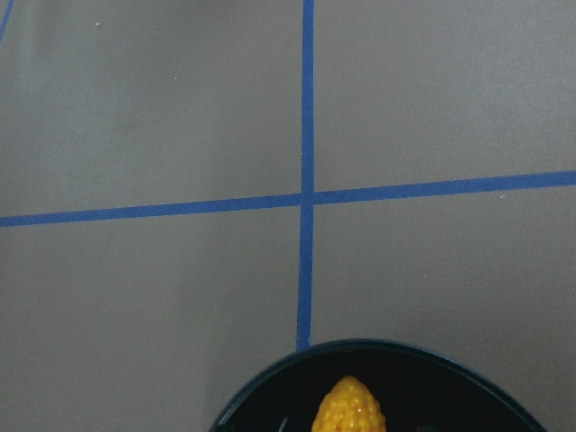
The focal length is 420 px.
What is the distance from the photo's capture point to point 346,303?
0.284 m

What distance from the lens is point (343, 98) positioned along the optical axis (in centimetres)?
33.5

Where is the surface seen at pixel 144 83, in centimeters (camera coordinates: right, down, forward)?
(-14.1, -12.9, 40.7)

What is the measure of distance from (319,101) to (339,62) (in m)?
0.038

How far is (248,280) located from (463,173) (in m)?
0.171

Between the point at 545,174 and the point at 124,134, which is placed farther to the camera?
the point at 124,134

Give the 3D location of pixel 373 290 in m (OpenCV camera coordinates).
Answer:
(0.057, 0.051, 0.281)

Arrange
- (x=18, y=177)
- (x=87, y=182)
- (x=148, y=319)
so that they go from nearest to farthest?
1. (x=148, y=319)
2. (x=87, y=182)
3. (x=18, y=177)

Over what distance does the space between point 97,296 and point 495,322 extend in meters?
0.299

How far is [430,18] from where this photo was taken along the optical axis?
0.334 meters

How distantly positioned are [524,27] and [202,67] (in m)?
0.270

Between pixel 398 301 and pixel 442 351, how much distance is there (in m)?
0.040

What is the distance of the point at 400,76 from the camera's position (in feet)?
1.069

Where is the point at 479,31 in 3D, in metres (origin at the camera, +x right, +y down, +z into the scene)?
(0.147, -0.141, 0.318)

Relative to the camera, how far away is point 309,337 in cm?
28.5

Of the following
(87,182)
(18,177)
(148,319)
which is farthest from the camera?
(18,177)

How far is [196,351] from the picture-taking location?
30.5 cm

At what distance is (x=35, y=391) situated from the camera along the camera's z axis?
33.2 cm

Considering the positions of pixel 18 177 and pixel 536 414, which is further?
pixel 18 177

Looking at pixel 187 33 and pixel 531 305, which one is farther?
pixel 187 33

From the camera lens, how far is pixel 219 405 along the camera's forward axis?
28.8 centimetres

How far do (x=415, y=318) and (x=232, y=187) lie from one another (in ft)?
0.560

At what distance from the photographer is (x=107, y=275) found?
347 mm
